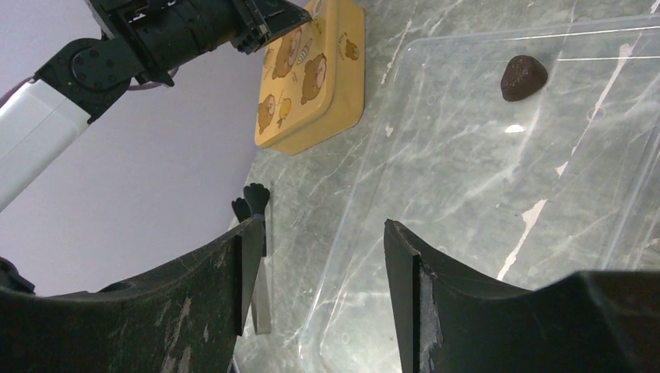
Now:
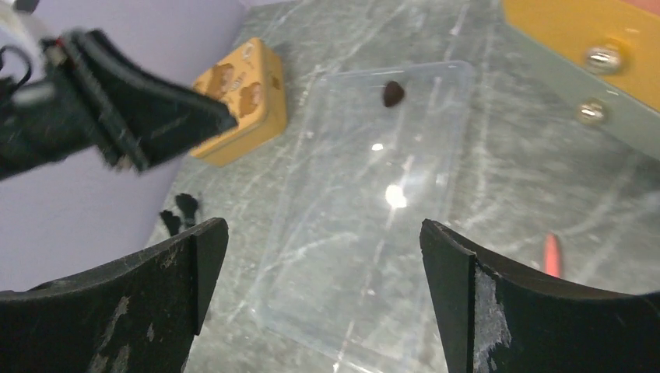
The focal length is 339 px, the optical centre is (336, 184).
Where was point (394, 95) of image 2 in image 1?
[526, 81]
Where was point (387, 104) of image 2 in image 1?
[510, 96]
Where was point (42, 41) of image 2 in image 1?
moved
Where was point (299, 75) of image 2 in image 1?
[384, 37]
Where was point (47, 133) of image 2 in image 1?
moved
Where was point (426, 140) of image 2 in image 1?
[574, 173]
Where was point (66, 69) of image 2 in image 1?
moved
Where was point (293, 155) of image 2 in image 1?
[365, 157]
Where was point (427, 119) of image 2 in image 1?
[586, 134]
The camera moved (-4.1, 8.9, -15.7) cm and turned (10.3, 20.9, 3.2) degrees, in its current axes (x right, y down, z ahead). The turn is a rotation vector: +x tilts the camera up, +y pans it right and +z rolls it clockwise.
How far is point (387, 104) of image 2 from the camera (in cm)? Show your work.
In image 1: (510, 96)
Lens distortion: small
Without the rotation = (510, 96) rotated by (-10.3, -20.9, -3.2) degrees = (368, 160)
Parallax in y = 160 - 104 = 56 px
Pixels from centre = 160 - 184 = -24 px
Depth = (focal length * move down - pixels from centre * move ahead) / parallax = (339 * 8.9 - (-24) * (-15.7)) / 56 = (3017.1 - 376.8) / 56 = 2640.3 / 56 = 47.1 cm
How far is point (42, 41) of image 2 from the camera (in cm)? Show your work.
In image 1: it moved, so can't triangulate
Depth by eye ~ 21.1 cm
